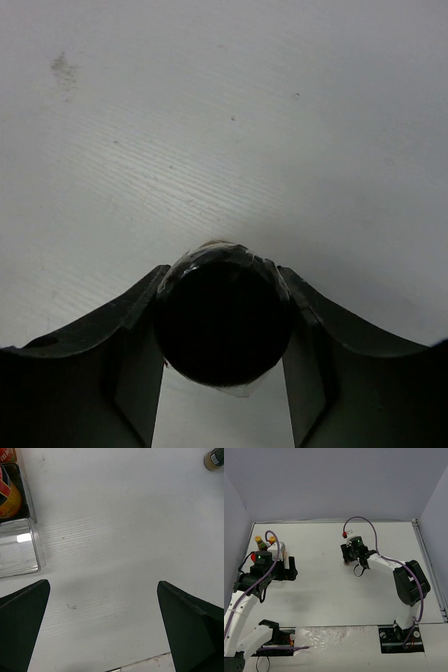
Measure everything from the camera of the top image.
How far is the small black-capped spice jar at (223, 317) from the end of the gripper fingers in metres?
0.048 m.
